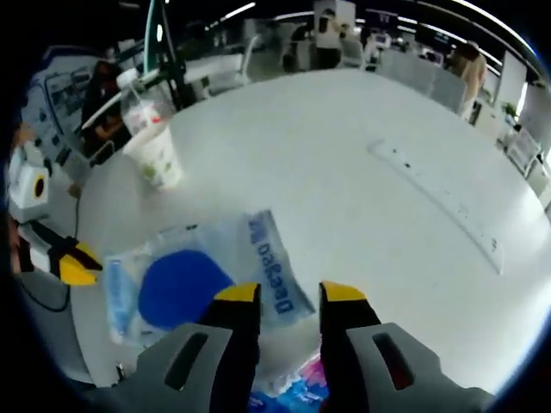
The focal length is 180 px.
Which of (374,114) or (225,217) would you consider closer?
(225,217)

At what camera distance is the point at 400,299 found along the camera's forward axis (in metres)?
0.120

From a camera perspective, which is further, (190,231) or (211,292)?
(190,231)

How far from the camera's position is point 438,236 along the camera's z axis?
15.1 centimetres

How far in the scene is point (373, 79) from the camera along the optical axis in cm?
54.0

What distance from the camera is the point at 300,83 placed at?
0.461 m

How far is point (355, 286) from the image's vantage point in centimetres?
13.6

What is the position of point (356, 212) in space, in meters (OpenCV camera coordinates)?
(0.076, 0.012, 0.180)

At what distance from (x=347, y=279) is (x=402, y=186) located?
0.142 m

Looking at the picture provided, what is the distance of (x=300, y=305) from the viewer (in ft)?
0.362

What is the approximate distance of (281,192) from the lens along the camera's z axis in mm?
204

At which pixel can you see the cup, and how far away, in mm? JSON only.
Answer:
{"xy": [157, 157], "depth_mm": 174}

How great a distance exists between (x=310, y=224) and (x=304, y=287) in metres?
0.062

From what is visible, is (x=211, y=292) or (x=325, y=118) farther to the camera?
(x=325, y=118)

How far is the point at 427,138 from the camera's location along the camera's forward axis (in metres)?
0.271

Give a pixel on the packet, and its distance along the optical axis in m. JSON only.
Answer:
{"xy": [203, 280], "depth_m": 0.135}

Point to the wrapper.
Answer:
(293, 395)

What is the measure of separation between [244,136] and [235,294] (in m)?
0.253

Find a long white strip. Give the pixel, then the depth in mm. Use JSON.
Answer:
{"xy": [439, 202], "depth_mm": 177}

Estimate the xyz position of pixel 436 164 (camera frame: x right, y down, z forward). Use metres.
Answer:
(0.252, -0.062, 0.221)

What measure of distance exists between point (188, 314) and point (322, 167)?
21.9 centimetres
